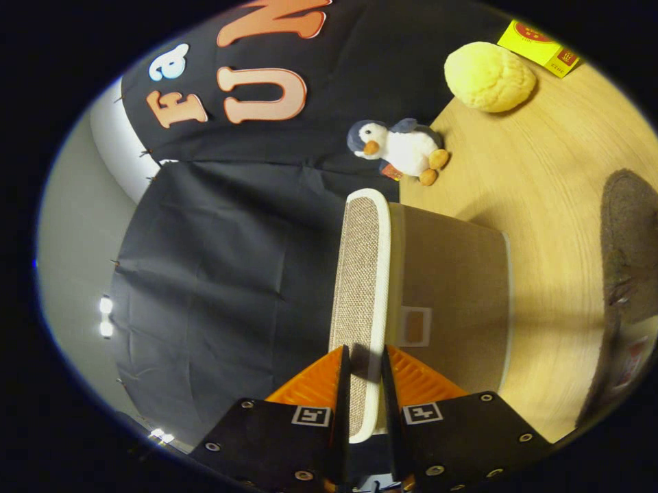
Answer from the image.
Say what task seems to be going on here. The gripper seems to be grasping or moving the fabric box.
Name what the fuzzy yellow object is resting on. the wooden table
how far away is the toy penguin at (401, 147) from the camera in this shot
Answer in cm. Answer in a sentence. The toy penguin at (401, 147) is at a depth of 42.7 cm.
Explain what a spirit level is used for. A spirit level is used to check whether a surface is perfectly horizontal or vertical.
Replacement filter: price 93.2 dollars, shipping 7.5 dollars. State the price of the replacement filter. 93.2 dollars
Say the depth of the beige fabric storage box at (460, 294). Answer in cm. Answer in a sentence. The distance from the camera to the beige fabric storage box at (460, 294) is 17.8 cm.
How far away does the spot at pixel (497, 211) sit from the point where this was shot? Answer in cm. Answer in a sentence. From the viewpoint of this photo, the spot at pixel (497, 211) is 25.9 cm away.
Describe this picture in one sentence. A gripper with orange fingers is at a beige fabric box on a wooden table, with a plush penguin, a fuzzy yellow object and a black cloth backdrop with letters on it.
